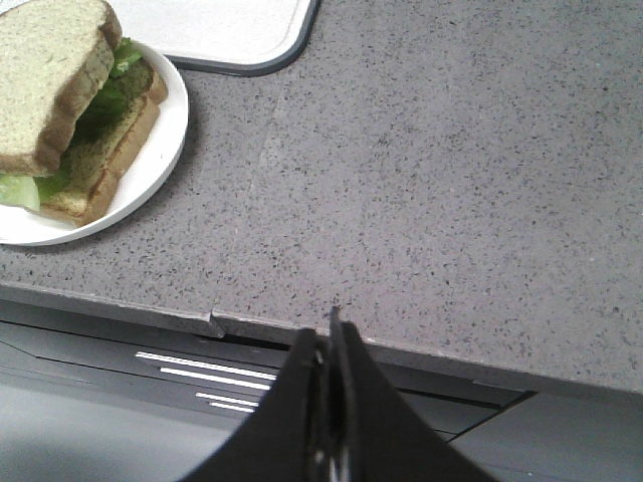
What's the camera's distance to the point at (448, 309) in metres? Around 0.291m.
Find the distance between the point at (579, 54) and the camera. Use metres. Around 0.380m.
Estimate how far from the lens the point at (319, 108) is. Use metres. Around 0.369m.
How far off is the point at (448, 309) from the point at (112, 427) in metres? Around 1.078m.
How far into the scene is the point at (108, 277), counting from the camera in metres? Around 0.312m.
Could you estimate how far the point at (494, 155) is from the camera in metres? Around 0.341m.
